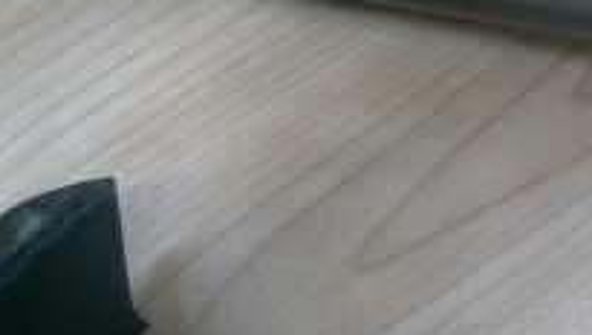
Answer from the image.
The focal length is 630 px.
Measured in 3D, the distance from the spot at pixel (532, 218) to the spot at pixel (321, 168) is 4 cm.
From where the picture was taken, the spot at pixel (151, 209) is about 11 cm away.
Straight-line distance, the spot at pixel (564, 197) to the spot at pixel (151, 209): 7 cm.
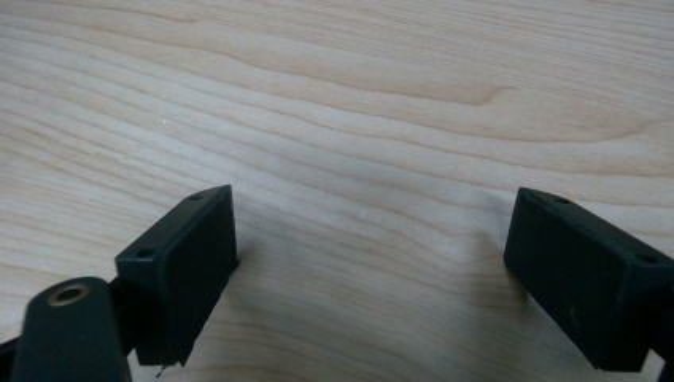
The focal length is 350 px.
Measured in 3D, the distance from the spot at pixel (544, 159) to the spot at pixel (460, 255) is 5 cm.
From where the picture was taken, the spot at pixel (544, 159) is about 12 cm away.
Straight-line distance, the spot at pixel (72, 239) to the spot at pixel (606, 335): 14 cm.
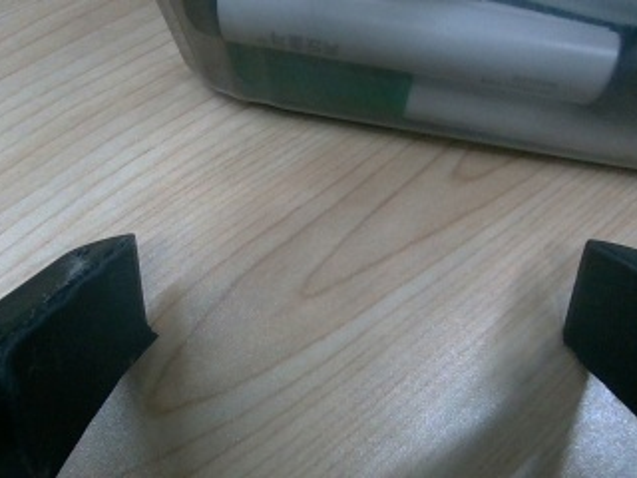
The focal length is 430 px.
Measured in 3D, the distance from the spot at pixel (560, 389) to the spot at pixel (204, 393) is 8 cm.
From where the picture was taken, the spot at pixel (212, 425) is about 9 cm away.
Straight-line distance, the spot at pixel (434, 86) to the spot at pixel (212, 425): 9 cm.
